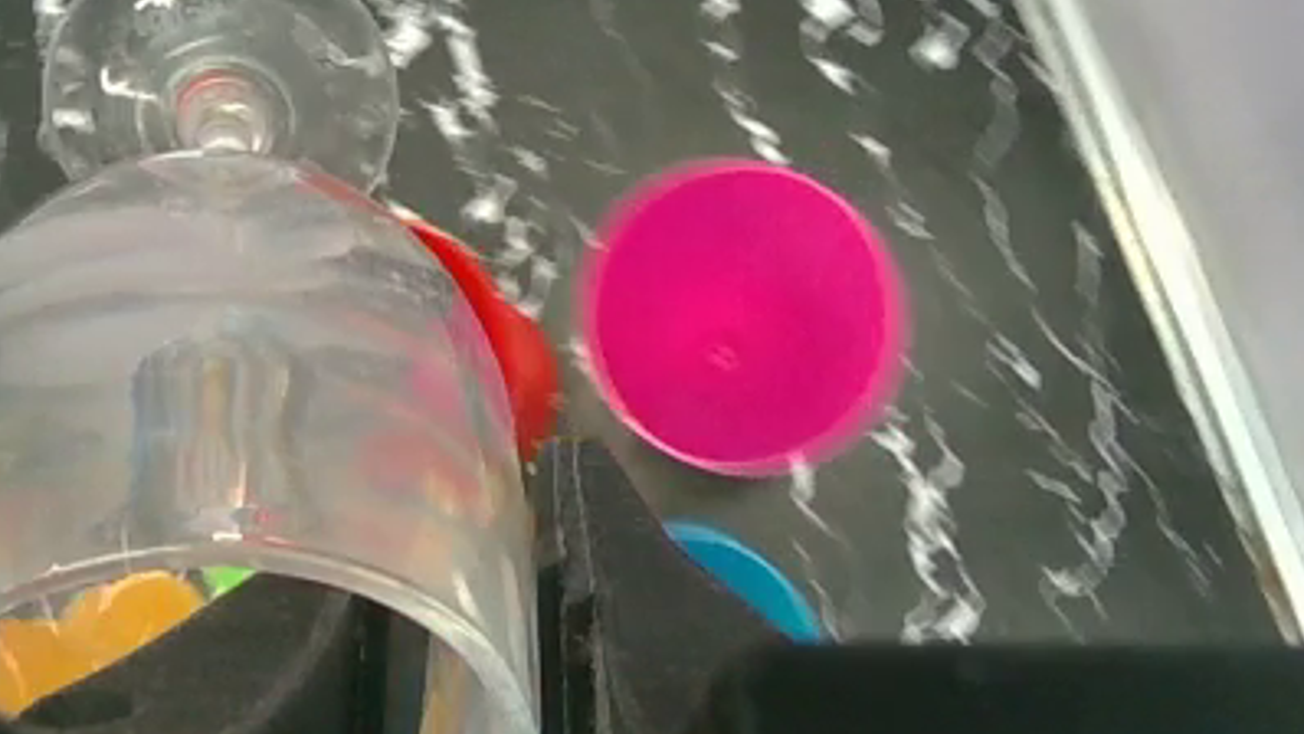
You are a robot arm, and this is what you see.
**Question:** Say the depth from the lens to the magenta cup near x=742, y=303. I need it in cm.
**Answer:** approximately 39.4 cm

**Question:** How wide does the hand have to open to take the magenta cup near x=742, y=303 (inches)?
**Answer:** approximately 3.3 in

